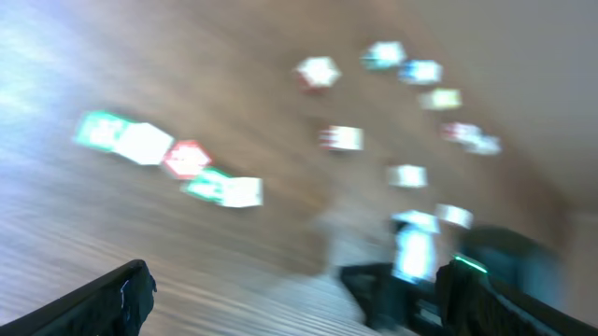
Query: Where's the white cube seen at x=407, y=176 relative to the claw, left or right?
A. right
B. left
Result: A
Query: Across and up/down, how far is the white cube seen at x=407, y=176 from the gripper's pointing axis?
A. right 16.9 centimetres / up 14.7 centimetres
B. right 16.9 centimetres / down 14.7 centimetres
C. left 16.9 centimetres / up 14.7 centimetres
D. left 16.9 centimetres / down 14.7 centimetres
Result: B
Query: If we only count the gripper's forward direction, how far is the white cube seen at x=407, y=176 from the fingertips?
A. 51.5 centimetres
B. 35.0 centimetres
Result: B
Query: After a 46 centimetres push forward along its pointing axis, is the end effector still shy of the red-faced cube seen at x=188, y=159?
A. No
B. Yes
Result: A
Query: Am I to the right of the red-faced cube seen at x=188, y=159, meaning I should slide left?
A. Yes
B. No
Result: A
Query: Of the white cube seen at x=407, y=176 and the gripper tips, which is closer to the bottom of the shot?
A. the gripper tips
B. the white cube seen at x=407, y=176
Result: A
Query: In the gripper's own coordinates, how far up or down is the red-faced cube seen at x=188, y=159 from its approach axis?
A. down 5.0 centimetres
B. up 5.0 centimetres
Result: A
